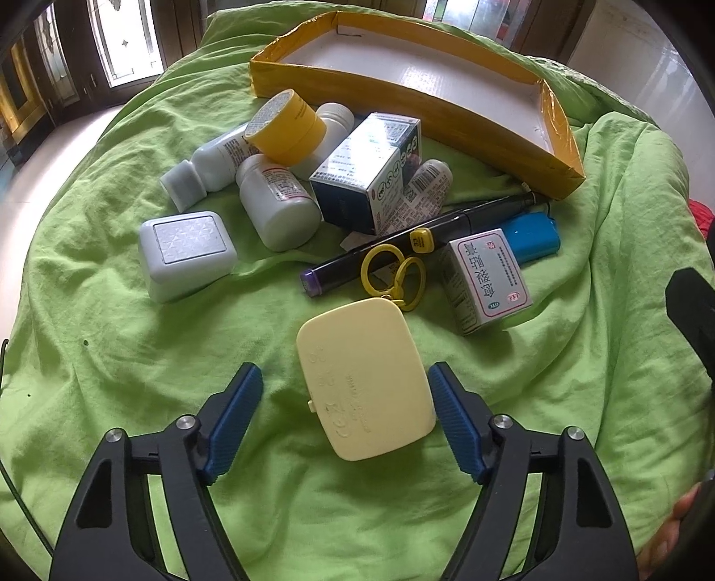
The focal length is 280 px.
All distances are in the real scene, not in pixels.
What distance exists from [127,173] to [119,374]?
0.14m

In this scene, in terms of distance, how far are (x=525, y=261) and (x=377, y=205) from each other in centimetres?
11.7

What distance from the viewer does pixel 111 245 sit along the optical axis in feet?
0.43

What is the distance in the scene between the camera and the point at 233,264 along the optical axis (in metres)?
0.13

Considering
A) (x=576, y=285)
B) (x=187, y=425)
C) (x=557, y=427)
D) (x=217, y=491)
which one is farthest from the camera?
(x=576, y=285)

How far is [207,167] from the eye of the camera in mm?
140

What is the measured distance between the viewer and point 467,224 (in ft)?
0.46

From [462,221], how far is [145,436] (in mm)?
174

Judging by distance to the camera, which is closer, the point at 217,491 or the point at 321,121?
the point at 217,491

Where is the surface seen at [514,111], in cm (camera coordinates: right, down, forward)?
(20.6, -22.2, 23.2)

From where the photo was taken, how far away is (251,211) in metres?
0.14

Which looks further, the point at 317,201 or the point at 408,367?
the point at 317,201

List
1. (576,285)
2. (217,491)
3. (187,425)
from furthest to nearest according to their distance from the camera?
(576,285) > (217,491) > (187,425)

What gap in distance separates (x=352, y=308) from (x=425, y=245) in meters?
0.05

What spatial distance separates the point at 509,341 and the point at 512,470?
0.10 m

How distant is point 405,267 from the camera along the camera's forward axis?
136mm

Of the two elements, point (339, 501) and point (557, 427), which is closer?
point (339, 501)

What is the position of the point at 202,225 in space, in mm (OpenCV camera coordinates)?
(-73, -35, 125)

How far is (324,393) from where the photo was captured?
104 millimetres

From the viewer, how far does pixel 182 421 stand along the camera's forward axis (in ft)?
0.23

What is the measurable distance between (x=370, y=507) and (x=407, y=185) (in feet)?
0.60

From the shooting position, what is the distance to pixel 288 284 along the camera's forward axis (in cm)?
13.7

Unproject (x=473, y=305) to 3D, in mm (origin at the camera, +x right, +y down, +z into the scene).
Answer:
(61, 5, 120)
